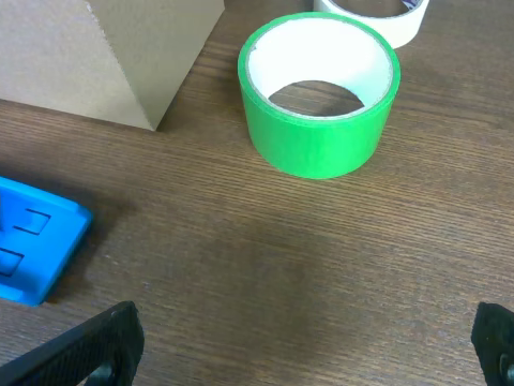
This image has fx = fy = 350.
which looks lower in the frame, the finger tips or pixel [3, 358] Pixel [3, 358]
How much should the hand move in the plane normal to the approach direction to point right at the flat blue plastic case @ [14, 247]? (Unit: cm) Left by 15.2 cm, down by 2.8 cm
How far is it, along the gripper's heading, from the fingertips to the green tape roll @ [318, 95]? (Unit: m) About 0.180 m
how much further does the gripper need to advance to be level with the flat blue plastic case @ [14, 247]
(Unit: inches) About 3.0 in
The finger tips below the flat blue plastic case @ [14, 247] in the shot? Yes
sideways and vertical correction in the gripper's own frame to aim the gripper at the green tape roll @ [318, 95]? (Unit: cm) Right by 0.4 cm, up by 3.1 cm
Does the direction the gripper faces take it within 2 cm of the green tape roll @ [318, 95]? No
